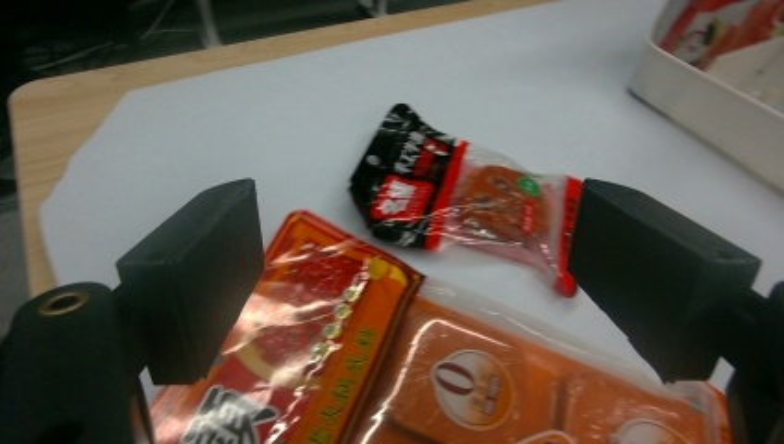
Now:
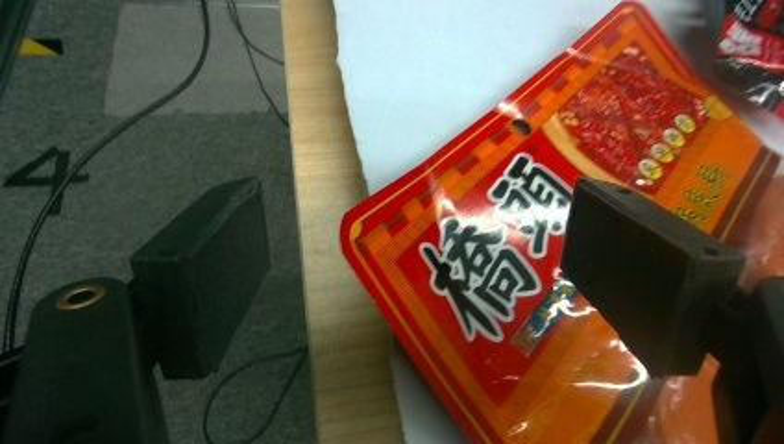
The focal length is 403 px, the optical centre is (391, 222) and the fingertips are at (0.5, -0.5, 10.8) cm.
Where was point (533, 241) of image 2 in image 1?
out of view
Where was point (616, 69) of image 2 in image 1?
[297, 266]
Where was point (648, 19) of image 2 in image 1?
[313, 218]
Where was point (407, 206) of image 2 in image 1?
out of view
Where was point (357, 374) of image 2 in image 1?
out of view
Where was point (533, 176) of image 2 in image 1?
[222, 404]
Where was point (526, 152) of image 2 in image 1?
[217, 383]
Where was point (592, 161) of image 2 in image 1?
[273, 365]
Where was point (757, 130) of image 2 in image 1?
[417, 264]
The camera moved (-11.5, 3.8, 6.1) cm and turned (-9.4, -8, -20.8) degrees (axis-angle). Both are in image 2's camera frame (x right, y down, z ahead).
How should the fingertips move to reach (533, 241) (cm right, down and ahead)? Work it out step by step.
Match in image 1: out of view, so can't triangulate
Estimated depth ≈ 12.3 cm
Right of the camera = (x - centre x) * depth / focal length = (533 - 391) * 12.3 / 403 = 4.3 cm
Down from the camera = (y - centre y) * depth / focal length = (241 - 222) * 12.3 / 403 = 0.6 cm
From the fingertips = (right, down, depth) - fingertips = (4.3, 0.6, 12.3) - (0.5, -0.5, 10.8) = (3.8, 1.1, 1.5) cm
Between the fingers? maybe
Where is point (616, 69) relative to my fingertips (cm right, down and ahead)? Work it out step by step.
Match in image 1: (297, 266)
Lens distortion: small
Corrected for the turn = (297, 266) rotated by (9.4, 8, 20.8) degrees = (356, 175)
Disparity in x = 356 - 616 = -260 px
Pixels from centre = 356 - 391 = -35 px
Depth = (focal length * move right - pixels from centre * move ahead) / disparity = (403 * (-11.5) - (-35) * 6.1) / (-260) = (-4634.5 - (-213.5)) / (-260) = -4421 / (-260) = 17.0 cm
Right of the camera = (x - centre x) * depth / focal length = (616 - 391) * 17.0 / 403 = 9.5 cm
Down from the camera = (y - centre y) * depth / focal length = (69 - 222) * 17.0 / 403 = -6.5 cm
From the fingertips = (right, down, depth) - fingertips = (9.5, -6.5, 17.0) - (0.5, -0.5, 10.8) = (9.0, -6.0, 6.2) cm
Between the fingers? no
